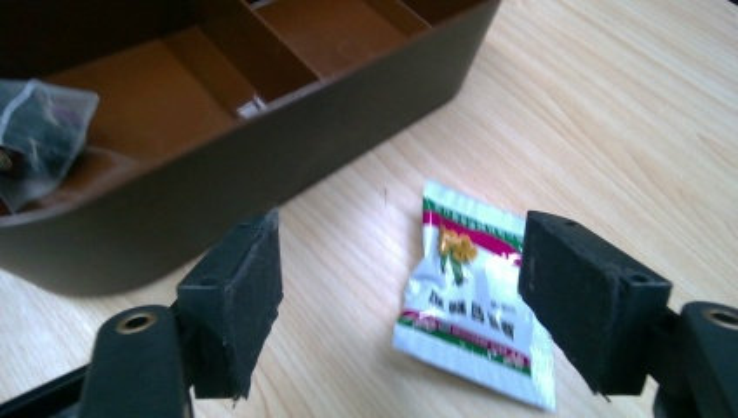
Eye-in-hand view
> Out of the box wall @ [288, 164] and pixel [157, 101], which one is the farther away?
pixel [157, 101]
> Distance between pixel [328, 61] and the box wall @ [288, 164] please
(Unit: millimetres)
99 mm
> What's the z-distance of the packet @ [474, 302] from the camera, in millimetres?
153 mm
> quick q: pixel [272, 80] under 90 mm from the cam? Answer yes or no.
no
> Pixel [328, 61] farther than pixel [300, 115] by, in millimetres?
90 mm
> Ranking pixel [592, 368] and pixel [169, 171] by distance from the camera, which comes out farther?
pixel [169, 171]
